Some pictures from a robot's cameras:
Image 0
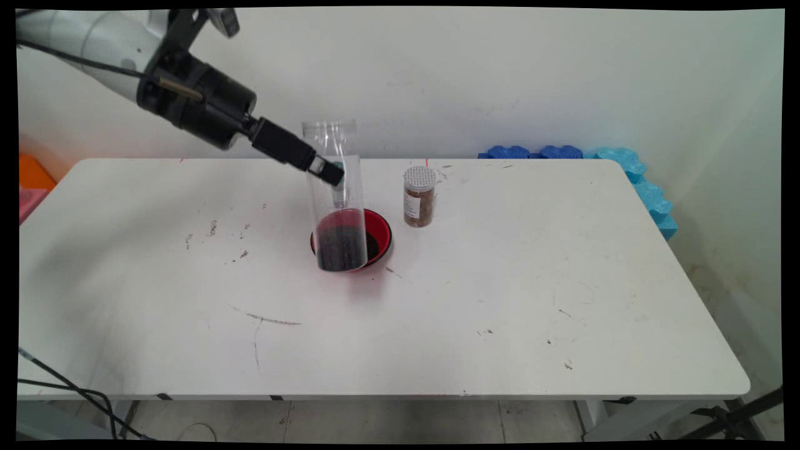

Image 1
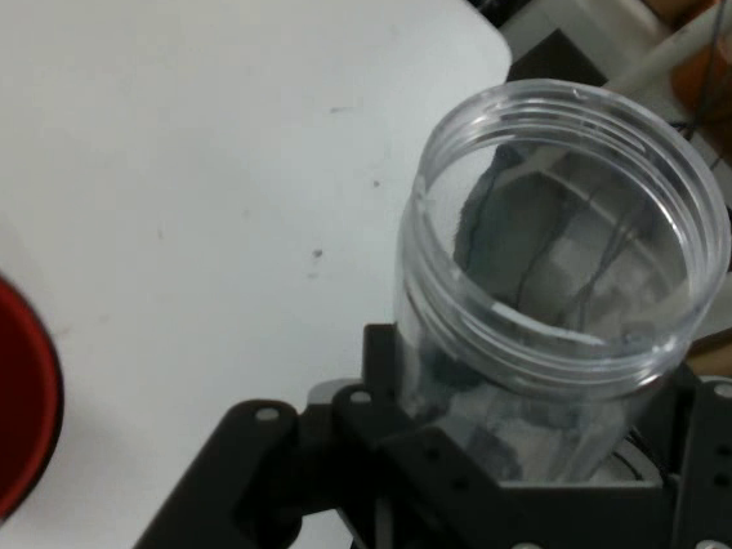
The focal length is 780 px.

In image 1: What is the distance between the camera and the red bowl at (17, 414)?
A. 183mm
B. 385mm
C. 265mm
B
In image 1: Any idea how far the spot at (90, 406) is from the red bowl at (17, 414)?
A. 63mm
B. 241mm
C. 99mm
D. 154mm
A
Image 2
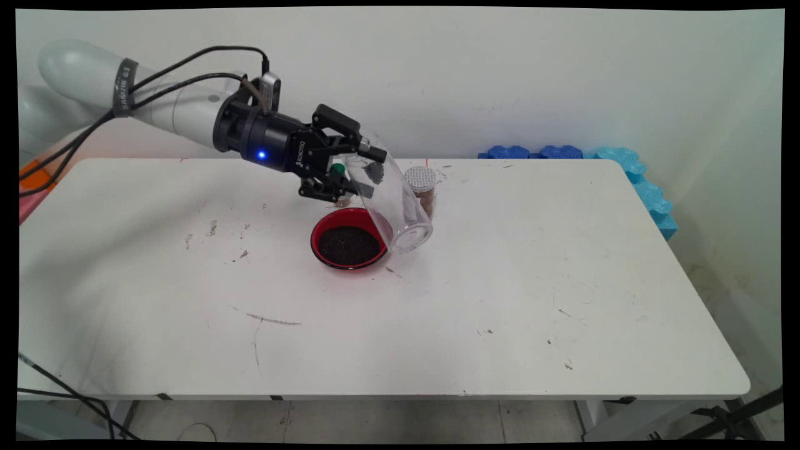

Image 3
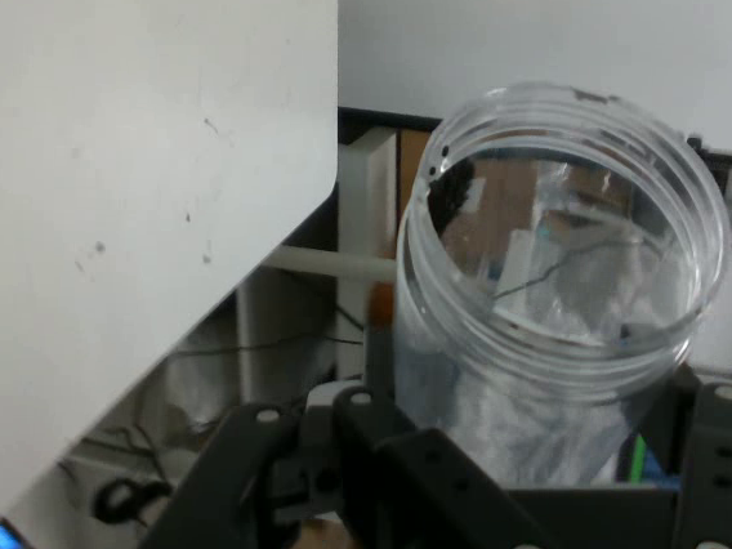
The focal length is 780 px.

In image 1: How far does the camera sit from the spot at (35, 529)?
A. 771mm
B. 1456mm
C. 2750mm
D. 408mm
D
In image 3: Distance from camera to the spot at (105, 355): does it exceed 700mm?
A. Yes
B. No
B
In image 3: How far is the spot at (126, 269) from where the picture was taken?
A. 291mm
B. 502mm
B
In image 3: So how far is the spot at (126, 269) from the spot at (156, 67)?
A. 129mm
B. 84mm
A
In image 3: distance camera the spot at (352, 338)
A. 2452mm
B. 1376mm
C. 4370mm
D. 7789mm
B
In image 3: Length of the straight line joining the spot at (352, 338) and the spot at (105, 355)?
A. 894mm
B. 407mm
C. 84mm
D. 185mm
A
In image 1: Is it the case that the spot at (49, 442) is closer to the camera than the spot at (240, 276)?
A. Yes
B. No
A
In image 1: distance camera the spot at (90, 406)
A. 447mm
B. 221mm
A
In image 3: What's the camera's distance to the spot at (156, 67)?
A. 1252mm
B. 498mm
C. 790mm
B
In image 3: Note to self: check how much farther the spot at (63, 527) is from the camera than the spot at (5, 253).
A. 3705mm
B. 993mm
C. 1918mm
B
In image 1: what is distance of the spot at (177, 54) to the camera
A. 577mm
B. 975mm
A
